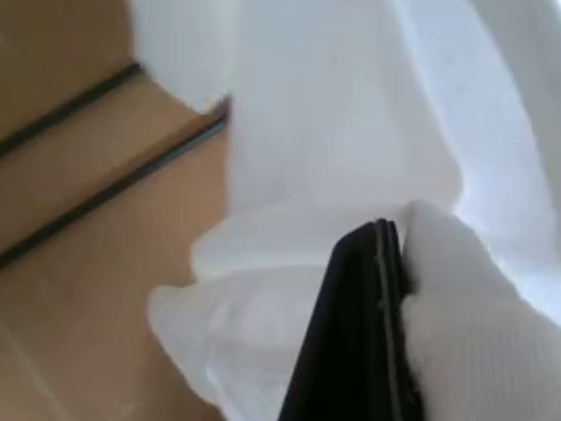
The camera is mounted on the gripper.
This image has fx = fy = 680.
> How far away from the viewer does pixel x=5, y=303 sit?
Around 120 centimetres.
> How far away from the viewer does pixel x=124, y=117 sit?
Around 126 centimetres.
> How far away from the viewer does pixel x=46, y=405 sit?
Around 117 centimetres.
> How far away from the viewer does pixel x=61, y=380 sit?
Around 118 centimetres.
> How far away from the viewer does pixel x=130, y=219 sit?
Around 123 centimetres.
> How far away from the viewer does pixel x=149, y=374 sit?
Around 119 centimetres.
